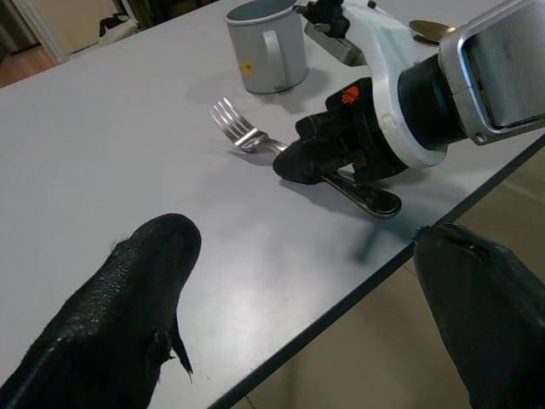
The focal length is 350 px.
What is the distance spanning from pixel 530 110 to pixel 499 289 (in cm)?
10.4

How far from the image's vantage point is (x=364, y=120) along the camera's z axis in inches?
7.27

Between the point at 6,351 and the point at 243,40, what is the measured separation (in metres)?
0.31

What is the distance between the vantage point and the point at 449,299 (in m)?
0.08

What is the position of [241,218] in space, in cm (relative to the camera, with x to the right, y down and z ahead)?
(-2.5, 1.0, 25.8)

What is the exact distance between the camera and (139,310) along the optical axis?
0.07m

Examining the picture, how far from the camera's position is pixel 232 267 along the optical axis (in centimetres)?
23.1

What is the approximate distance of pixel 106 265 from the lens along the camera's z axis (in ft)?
0.23

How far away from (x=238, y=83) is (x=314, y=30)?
0.23 metres

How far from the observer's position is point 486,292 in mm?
71

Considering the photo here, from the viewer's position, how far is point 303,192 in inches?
10.41

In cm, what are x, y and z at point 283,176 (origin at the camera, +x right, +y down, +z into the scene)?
(0.6, -2.2, 27.3)

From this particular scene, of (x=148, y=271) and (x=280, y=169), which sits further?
(x=280, y=169)

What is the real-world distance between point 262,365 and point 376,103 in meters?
0.15

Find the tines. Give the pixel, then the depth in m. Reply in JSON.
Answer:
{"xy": [232, 121], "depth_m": 0.311}

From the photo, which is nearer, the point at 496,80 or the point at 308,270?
the point at 496,80

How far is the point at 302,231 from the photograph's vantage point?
0.24 meters
